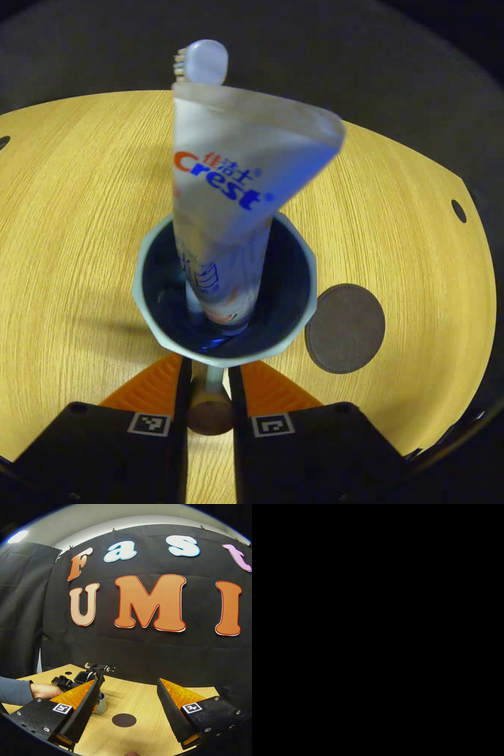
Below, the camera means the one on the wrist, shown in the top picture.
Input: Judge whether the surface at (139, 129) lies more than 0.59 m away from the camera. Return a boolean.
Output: False
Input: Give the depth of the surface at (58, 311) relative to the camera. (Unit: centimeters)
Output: 14.7 cm.
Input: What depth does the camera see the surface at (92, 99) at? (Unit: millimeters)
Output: 254 mm.
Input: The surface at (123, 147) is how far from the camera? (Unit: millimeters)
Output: 220 mm.
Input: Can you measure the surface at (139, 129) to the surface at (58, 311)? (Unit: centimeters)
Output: 25.4 cm.
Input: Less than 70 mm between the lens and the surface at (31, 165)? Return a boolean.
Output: False
